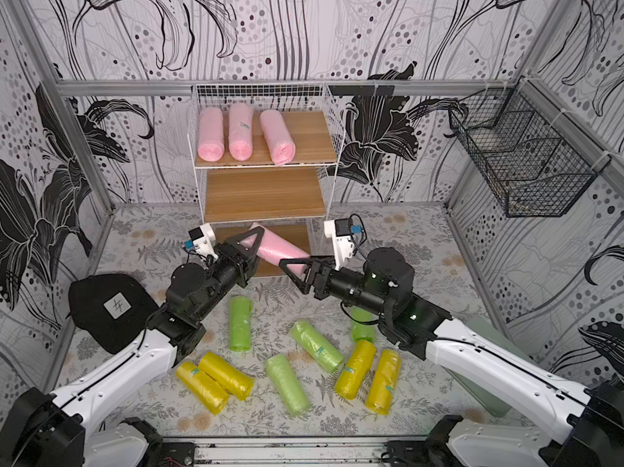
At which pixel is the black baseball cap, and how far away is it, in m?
(101, 304), 0.915 m
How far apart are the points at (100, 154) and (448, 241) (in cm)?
111.8
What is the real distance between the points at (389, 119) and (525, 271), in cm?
54.4
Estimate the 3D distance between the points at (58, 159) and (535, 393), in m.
1.110
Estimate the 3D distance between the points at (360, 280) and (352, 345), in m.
0.356
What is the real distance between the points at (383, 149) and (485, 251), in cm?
44.1
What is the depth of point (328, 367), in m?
0.856
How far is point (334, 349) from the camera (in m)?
0.893
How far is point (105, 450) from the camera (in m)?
0.537
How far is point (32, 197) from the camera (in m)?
0.872
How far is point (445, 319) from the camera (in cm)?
54.9
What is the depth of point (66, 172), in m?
1.023
